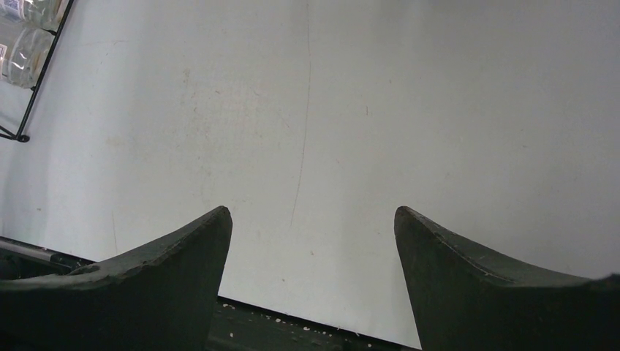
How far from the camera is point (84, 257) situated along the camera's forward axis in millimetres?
430

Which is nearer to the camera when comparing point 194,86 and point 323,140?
point 323,140

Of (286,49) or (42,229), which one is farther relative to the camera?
(42,229)

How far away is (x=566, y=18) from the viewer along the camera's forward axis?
11.51 inches

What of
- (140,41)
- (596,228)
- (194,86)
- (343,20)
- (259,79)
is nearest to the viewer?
(596,228)

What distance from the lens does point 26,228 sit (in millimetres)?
464

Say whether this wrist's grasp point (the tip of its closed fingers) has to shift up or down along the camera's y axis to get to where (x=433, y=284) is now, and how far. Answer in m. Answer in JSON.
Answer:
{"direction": "down", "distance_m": 0.017}

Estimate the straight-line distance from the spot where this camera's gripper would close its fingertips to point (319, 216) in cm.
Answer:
19.5

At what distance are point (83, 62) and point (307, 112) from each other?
0.361 m

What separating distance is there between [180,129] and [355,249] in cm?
26.4

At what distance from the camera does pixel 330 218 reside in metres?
0.340

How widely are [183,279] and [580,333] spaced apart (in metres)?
0.096

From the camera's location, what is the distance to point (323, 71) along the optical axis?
0.355m

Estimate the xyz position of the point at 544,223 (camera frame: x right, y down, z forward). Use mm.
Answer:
(211, 43, 284)

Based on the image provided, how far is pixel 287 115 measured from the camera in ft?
1.191

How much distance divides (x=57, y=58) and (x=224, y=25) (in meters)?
0.290

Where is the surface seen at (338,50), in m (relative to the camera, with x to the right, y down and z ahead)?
(0.029, -0.140, 0.352)

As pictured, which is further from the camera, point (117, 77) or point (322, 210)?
point (117, 77)

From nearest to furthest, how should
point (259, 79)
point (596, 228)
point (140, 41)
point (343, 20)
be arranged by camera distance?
point (596, 228), point (343, 20), point (259, 79), point (140, 41)

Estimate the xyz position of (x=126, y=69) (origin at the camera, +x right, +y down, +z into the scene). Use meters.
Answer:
(-0.261, -0.148, 0.436)

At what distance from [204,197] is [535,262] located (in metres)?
0.355

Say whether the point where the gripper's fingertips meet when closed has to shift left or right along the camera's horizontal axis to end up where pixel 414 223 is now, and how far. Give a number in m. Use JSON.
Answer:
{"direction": "right", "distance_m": 0.040}

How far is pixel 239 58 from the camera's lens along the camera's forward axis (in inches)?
15.23

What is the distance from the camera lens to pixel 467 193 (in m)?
0.304

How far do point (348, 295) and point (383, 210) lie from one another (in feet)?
0.315

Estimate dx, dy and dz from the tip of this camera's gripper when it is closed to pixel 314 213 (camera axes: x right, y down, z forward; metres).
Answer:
(0.003, 0.024, 0.195)

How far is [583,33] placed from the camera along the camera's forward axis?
0.943 ft
